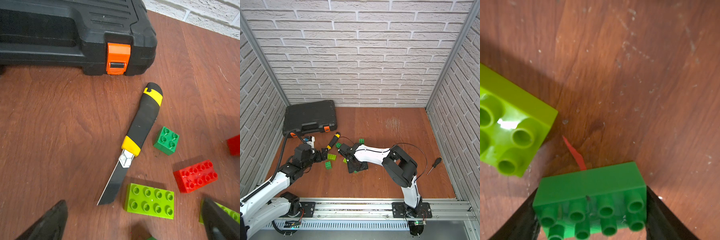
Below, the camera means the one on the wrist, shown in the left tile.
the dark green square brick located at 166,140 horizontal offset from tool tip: 1.9 inches to the right.
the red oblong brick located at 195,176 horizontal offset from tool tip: 3.6 inches to the right.
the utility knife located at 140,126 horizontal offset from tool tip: 0.3 inches to the right.
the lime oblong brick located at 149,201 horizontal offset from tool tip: 0.7 inches to the right.
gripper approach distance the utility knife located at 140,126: 5.3 inches.
